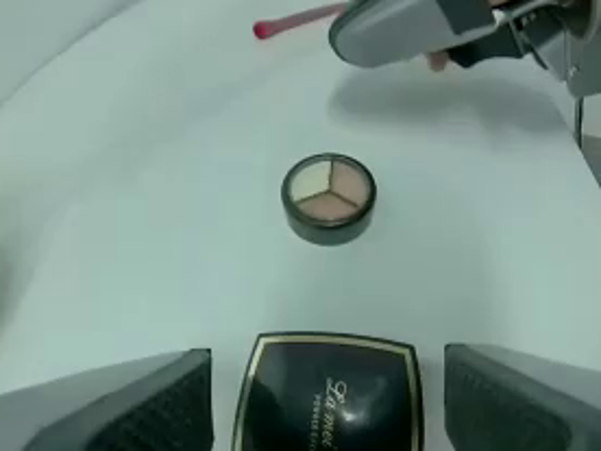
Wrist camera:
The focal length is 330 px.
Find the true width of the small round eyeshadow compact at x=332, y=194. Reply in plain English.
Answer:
Around 4.7 cm, I'd say.
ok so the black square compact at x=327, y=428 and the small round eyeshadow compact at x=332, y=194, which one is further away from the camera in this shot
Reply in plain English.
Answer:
The small round eyeshadow compact lies farther out.
